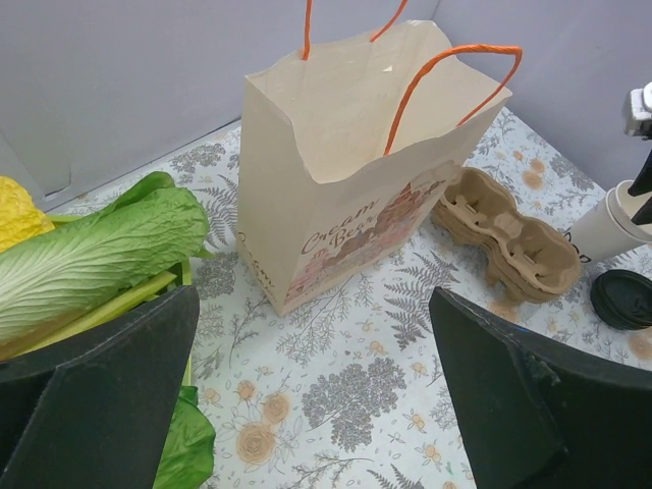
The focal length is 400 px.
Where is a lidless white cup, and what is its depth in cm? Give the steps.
Location: (598, 238)
Edge pixels: (589, 211), (620, 252)
Size in pixels = √((620 − 589)² + (252 − 211)²) = 51 px
True size ≈ 6.9 cm
Distance from the camera = focal length × true size ÷ size in pixels = 400 × 6.9 ÷ 51 = 54.1 cm
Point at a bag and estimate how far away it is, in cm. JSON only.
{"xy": [340, 182], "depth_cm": 27.3}
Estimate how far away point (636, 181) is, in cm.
47.9
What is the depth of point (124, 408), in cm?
9.4
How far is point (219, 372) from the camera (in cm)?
44.8
